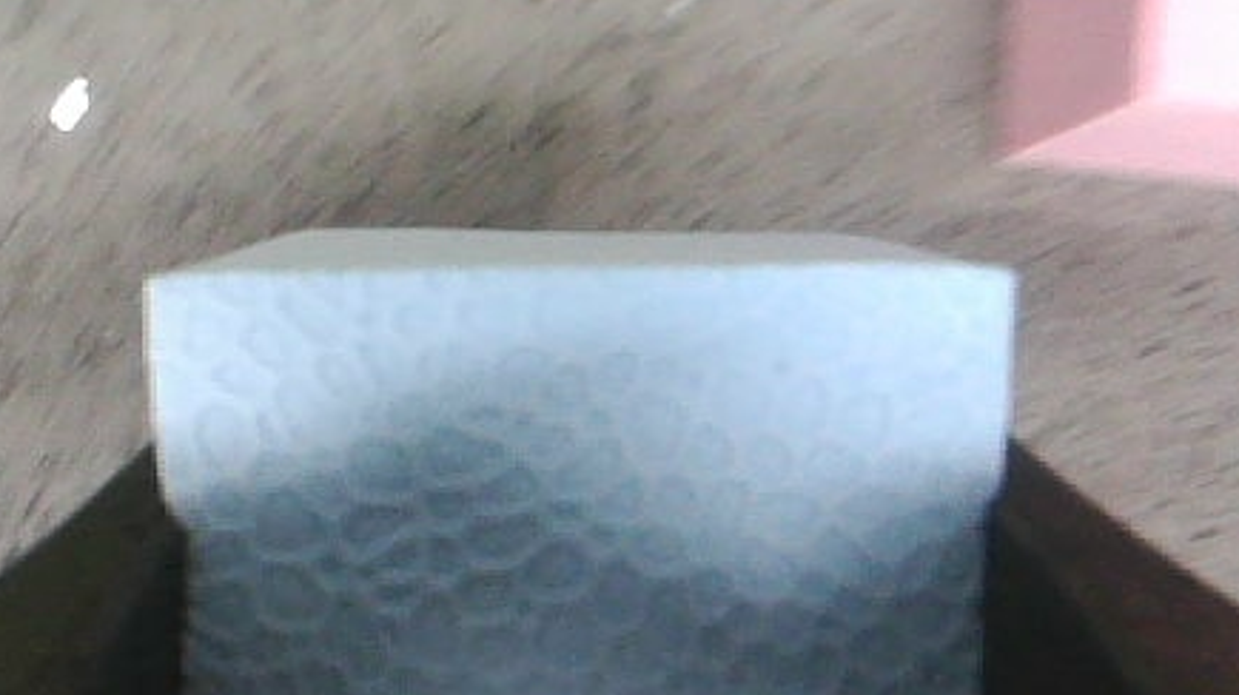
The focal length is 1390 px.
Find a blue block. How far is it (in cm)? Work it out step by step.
Location: (585, 534)
Edges: (192, 578), (981, 578)
Span in pixels = 981 - 192 = 789 px
Physical span: about 5.4 cm
Distance = focal length * physical span / span in pixels = 1390 * 5.4 / 789 = 9.5 cm
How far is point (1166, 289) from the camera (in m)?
0.256
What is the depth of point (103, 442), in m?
0.245
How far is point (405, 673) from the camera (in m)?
0.094
